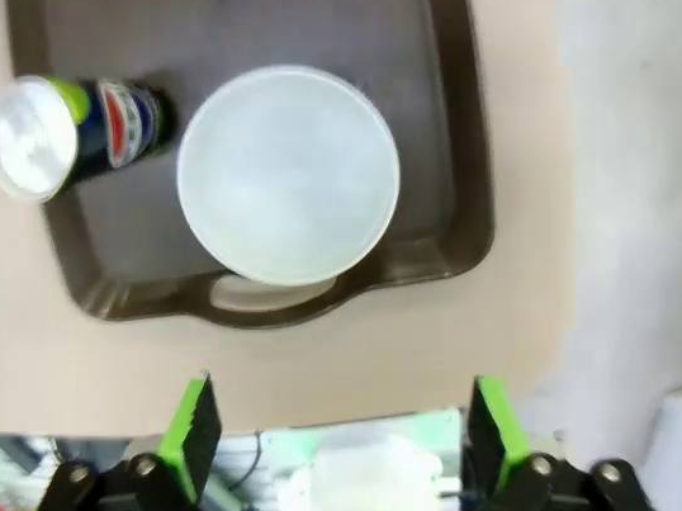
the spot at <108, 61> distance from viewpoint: 0.251 m.
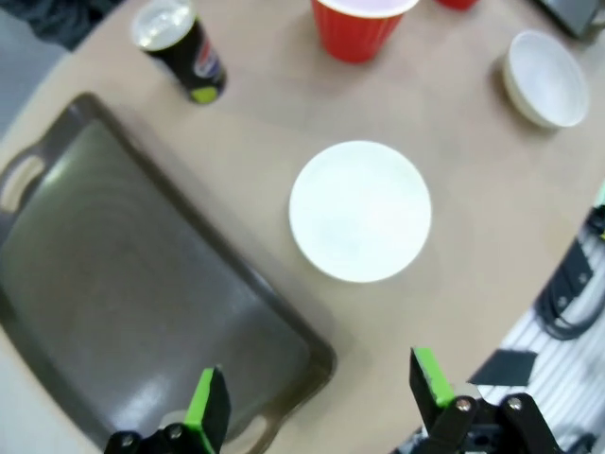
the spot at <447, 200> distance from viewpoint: 0.328 m.
